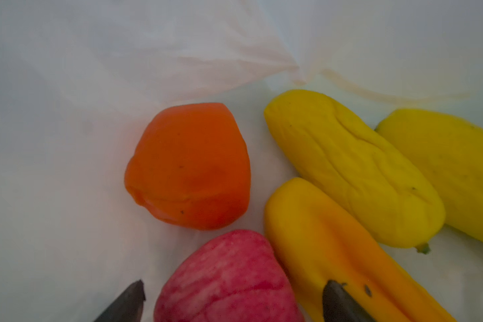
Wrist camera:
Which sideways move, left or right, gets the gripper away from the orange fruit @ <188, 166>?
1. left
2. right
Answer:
2
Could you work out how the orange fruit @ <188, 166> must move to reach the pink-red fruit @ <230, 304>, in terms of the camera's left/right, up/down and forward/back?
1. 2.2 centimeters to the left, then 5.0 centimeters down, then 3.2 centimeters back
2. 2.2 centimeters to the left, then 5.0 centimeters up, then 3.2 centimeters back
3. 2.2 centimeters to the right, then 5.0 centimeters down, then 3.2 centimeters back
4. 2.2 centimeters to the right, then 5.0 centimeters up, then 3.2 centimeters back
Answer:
3
